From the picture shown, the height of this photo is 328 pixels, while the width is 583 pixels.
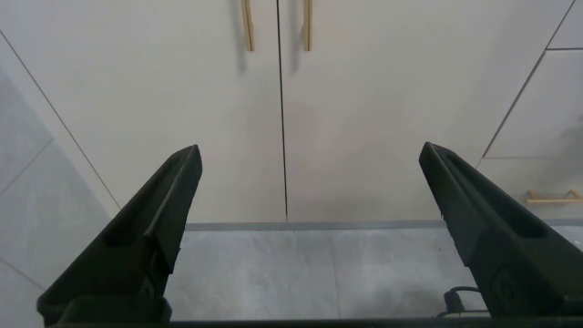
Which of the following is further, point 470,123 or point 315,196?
point 315,196

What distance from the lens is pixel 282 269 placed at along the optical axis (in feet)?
2.554

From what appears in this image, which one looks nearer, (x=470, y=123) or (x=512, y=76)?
(x=512, y=76)

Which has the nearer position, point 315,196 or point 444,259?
point 315,196

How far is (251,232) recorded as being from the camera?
85.9 cm

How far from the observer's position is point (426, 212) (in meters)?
0.733

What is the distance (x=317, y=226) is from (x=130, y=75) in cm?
59.8

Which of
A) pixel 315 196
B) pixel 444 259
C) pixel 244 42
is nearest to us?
pixel 244 42

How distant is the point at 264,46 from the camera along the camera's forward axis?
0.439 metres

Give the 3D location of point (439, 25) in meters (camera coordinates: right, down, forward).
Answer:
(0.216, -0.203, 0.420)

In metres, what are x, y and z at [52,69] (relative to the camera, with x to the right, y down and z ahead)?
(-0.371, -0.153, 0.464)

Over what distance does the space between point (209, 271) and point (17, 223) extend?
414 millimetres

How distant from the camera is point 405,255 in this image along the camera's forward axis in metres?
0.798

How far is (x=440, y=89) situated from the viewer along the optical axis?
1.619 ft

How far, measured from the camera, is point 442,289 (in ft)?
2.399

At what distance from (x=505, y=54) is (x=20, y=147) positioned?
80.1cm

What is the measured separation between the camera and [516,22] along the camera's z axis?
0.419 metres

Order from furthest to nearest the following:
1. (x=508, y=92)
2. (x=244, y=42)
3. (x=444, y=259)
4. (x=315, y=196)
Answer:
(x=444, y=259) → (x=315, y=196) → (x=508, y=92) → (x=244, y=42)

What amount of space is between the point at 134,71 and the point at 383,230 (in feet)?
2.391

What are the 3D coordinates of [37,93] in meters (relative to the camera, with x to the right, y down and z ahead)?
(-0.420, -0.124, 0.496)

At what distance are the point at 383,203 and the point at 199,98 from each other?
18.59 inches

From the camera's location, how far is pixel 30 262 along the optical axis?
0.522 meters

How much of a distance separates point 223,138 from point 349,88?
24.7cm
